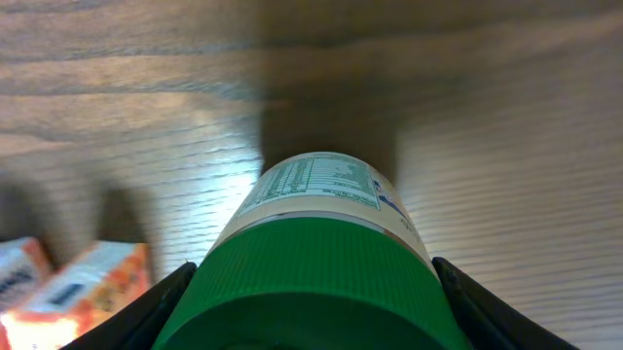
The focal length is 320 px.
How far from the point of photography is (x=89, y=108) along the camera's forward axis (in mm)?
136

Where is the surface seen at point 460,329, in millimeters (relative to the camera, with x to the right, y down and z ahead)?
(33, 33, 67)

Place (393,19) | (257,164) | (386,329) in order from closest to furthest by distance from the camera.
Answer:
(386,329), (393,19), (257,164)

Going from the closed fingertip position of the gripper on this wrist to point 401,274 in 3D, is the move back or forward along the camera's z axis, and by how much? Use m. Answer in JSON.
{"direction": "back", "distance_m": 0.030}

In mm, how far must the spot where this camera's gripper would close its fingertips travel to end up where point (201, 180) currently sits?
77

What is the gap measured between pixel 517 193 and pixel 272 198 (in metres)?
0.119

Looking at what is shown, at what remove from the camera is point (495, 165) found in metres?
0.139

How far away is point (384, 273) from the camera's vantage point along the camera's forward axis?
6.3 cm

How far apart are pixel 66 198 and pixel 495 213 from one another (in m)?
0.204

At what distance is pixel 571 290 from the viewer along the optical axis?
158 mm

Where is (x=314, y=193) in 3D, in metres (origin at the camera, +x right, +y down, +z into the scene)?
(0.002, 0.005, 0.086)

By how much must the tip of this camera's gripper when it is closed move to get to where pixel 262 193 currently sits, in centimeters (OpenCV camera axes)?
(-1.4, -2.9, 0.1)

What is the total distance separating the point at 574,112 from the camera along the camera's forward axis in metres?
0.131

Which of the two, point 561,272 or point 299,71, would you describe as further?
point 561,272

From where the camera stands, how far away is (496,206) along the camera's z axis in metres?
0.145

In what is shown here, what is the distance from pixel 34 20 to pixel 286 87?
104 millimetres

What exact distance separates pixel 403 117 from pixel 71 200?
159 millimetres

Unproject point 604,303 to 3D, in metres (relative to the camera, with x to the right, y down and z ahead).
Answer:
(0.151, 0.067, 0.160)

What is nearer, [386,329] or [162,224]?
[386,329]

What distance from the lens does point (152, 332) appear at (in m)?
0.065

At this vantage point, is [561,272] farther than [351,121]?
Yes

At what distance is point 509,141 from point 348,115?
0.071 metres

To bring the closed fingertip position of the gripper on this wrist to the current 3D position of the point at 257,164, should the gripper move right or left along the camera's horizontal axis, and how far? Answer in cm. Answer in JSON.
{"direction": "left", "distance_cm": 2.3}

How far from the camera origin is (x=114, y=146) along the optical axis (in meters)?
0.141

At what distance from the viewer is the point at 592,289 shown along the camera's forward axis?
0.158m

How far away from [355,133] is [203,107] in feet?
0.216

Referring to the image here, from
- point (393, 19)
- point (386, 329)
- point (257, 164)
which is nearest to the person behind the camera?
point (386, 329)
